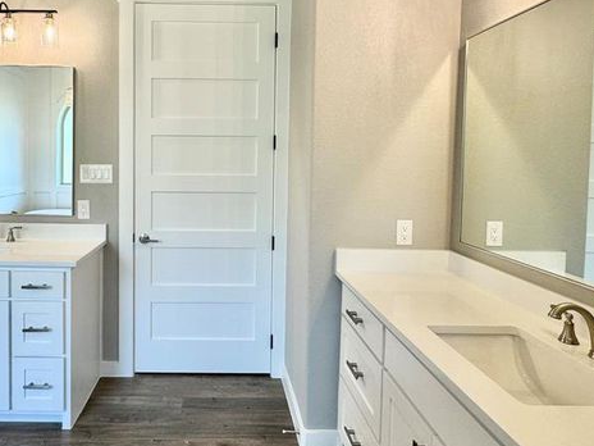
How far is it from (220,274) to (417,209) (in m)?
1.27

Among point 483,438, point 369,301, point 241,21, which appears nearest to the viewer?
point 483,438

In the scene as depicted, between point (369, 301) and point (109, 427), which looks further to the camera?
point (109, 427)

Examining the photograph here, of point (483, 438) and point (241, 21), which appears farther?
point (241, 21)

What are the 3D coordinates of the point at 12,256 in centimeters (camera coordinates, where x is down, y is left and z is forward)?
(17, 144, 226)

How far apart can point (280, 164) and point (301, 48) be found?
0.72 meters

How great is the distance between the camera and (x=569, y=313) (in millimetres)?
1556

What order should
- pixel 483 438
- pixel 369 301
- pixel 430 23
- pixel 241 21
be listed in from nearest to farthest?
pixel 483 438
pixel 369 301
pixel 430 23
pixel 241 21

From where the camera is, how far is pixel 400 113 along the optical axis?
2248 mm

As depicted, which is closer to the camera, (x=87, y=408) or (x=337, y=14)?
(x=337, y=14)

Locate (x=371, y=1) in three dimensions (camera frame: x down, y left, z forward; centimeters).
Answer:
(-100, -33, 214)

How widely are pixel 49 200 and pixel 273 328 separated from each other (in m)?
1.59

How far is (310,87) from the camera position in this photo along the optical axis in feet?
7.25

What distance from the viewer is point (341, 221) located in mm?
2272

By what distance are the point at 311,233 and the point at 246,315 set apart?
1030 millimetres

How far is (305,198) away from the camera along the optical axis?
2342mm

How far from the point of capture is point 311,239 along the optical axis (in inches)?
88.8

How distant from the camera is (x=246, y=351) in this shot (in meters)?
3.08

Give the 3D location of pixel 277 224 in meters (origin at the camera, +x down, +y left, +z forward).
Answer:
(0.00, 0.14, 2.97)

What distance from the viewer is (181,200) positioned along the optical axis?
9.44ft

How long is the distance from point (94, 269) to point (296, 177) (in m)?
1.28

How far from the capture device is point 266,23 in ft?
9.14

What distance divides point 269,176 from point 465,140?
1141 millimetres
